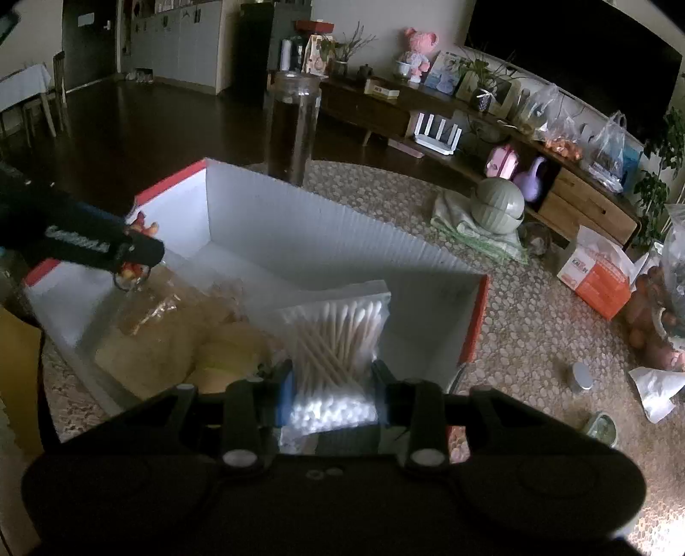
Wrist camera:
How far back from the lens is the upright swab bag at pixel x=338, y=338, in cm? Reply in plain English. The range from the camera to the upright swab bag at pixel x=338, y=338 is 15.2 cm.
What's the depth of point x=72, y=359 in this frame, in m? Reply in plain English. From the viewpoint of this photo, point x=72, y=359 is 0.128 m away.
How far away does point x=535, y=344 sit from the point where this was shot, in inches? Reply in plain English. The camera is separated from point x=535, y=344 by 12.9 in.
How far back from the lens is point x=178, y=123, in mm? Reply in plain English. Measured from the camera, point x=178, y=123 is 1913 mm away.
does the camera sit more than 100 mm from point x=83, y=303 yes
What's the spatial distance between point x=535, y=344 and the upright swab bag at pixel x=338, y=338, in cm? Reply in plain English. Measured point to point, point x=535, y=344 and the upright swab bag at pixel x=338, y=338 are 29.8 cm apart.
